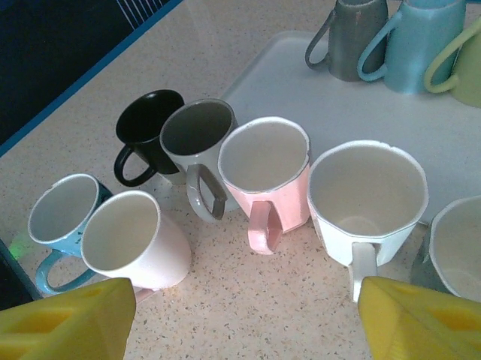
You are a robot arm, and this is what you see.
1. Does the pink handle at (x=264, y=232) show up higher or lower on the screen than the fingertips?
higher
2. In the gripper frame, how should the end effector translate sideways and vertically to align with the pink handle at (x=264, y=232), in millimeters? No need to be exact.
right: 16 mm, down: 64 mm
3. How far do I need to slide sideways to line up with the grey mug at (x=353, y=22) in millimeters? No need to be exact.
right: 137 mm
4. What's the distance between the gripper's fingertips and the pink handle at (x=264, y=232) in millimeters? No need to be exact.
138 mm
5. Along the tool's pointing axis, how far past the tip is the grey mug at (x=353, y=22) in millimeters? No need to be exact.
347 mm
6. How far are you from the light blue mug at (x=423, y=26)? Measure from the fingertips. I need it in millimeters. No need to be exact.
366 mm
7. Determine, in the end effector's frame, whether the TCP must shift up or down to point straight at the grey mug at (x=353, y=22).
up
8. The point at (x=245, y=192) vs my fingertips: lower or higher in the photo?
higher
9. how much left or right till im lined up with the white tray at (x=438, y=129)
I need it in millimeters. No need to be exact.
right: 231 mm
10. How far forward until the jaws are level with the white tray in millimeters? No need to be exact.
271 mm
